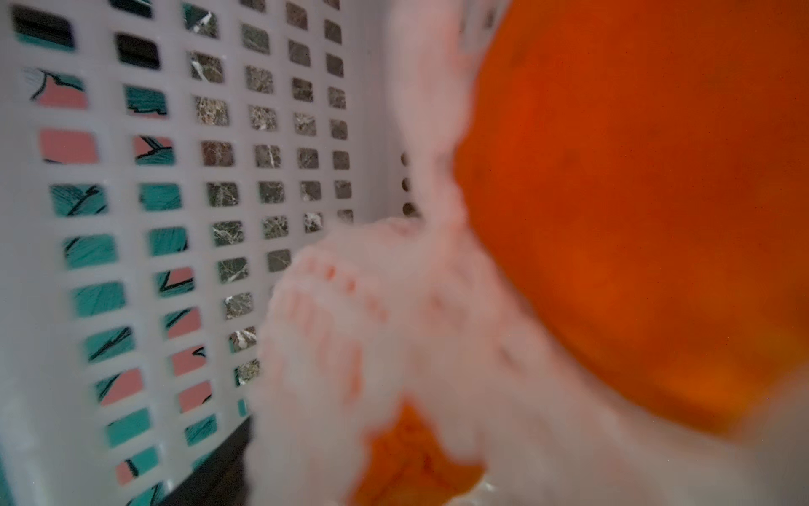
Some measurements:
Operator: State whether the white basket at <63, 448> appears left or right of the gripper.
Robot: left
